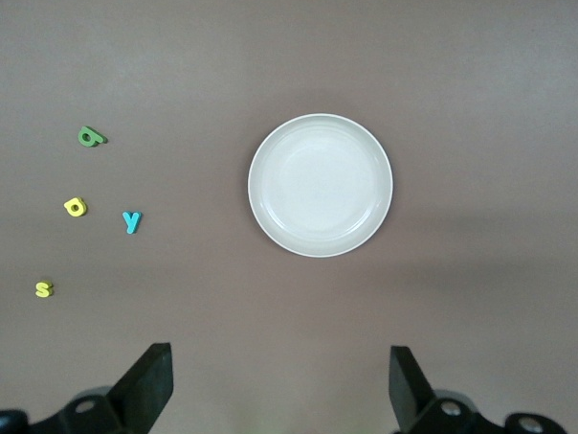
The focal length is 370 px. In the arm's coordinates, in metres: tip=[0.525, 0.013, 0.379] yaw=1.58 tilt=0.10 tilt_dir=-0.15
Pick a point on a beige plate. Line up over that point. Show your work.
Beige plate: at (320, 185)
Spot straight below the gripper: (302, 205)
Error right in the image ≈ 0.025 m
Error up in the image ≈ 0.028 m
Image right, in the arm's axes = (cos(yaw), sin(yaw)) = (cos(1.58), sin(1.58)) = (-0.009, 1.000)
Image up, in the arm's axes = (-sin(yaw), cos(yaw)) = (-1.000, -0.009)
Move = error right * image right + error up * image up = 0.025 * (-0.009, 1.000) + 0.028 * (-1.000, -0.009) = (-0.028, 0.025) m
New position = tip + move = (0.525, 0.013) + (-0.028, 0.025) = (0.497, 0.038) m
Distance to move = sqrt((-0.028)^2 + 0.025^2) = 0.038 m
Already lined up (within 0.02 m)? 0.038 >= 0.02, so no
